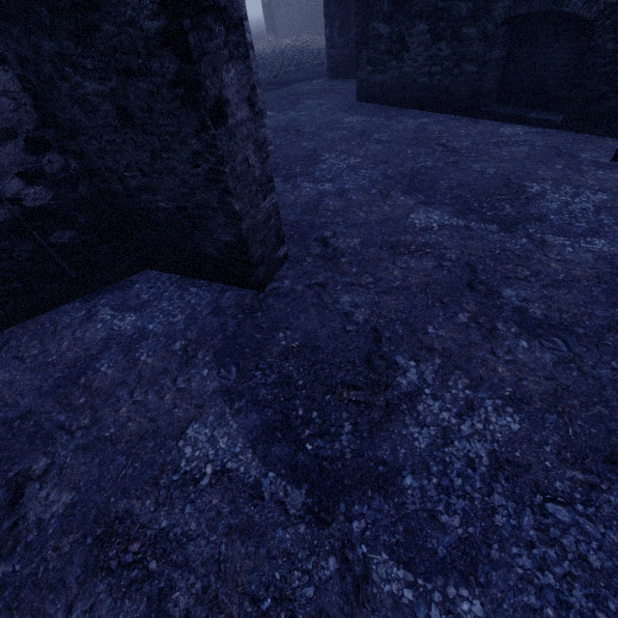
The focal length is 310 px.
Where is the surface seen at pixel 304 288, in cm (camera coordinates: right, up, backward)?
(-4, 21, -312)

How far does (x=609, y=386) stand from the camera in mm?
2016

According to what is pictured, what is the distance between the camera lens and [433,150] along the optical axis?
5.18 metres

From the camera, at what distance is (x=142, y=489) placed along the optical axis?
1.95 metres

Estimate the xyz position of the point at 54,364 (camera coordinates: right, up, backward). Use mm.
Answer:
(-2329, -508, -2828)

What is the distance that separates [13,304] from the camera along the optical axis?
3.20 meters

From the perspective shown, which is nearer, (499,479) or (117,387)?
(499,479)

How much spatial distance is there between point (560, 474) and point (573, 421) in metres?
0.37

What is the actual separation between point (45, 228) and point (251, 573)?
342 cm

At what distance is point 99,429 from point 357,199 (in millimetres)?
3857

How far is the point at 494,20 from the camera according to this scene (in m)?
5.02

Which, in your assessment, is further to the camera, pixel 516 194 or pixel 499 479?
pixel 516 194

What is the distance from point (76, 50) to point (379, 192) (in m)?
3.43

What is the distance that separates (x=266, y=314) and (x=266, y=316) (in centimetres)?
3

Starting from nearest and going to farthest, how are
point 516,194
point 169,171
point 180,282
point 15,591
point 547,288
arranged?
point 15,591, point 169,171, point 547,288, point 180,282, point 516,194

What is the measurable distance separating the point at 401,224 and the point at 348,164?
84.0 inches

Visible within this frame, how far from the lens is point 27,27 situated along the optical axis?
2123mm

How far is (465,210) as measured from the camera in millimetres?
3729

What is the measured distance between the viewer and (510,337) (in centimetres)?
238

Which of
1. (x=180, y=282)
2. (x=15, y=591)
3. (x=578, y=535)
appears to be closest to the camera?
(x=578, y=535)

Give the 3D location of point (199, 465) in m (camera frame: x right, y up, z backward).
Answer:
(-0.71, -1.02, -2.01)

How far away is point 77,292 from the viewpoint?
3469 mm
